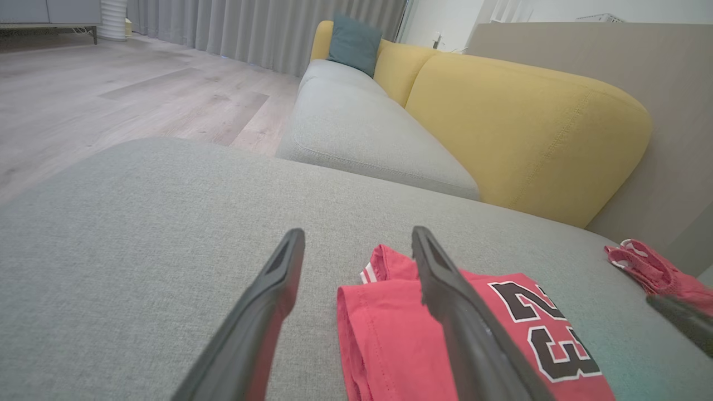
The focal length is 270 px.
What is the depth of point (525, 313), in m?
0.237
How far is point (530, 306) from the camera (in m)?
0.244
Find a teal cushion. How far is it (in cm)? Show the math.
Pixel: (355, 37)
Opposite edges: (331, 41), (377, 50)
Size in the image = √((377 − 331)² + (50 − 41)²) = 47 px
Physical size ≈ 43.3 cm
Depth = focal length × physical size ÷ size in the image = 270 × 43.3 ÷ 47 = 248.7 cm
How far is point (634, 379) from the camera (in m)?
0.262
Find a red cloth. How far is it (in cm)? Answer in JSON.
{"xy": [392, 341], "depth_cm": 19.2}
